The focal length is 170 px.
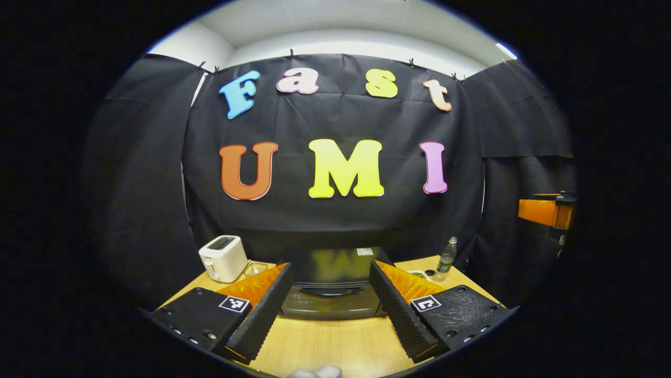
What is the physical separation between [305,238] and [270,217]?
0.183 meters

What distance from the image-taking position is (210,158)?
0.649 metres

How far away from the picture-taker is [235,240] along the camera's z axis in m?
0.557

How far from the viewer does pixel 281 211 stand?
680mm

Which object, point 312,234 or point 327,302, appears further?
point 312,234

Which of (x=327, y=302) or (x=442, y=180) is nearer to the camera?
(x=327, y=302)

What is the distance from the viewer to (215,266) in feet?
1.371

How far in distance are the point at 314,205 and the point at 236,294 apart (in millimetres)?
616

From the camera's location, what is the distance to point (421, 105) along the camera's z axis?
27.30 inches

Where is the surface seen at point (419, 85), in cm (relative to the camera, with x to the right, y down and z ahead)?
(50.0, -71.3, 68.2)

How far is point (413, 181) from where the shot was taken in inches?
27.89

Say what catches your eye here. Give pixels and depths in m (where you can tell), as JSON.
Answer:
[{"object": "small water bottle", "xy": [447, 255]}, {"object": "black electric oven", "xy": [330, 294], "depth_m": 0.285}, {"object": "white toaster", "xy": [224, 256], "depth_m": 0.445}]

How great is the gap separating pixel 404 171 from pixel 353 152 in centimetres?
25.8

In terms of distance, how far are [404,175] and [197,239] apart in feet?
3.788

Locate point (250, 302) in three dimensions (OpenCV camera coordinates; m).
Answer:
(-0.049, 0.074, 0.070)

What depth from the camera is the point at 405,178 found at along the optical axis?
2.329 feet

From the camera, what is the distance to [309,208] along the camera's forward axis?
2.261 feet
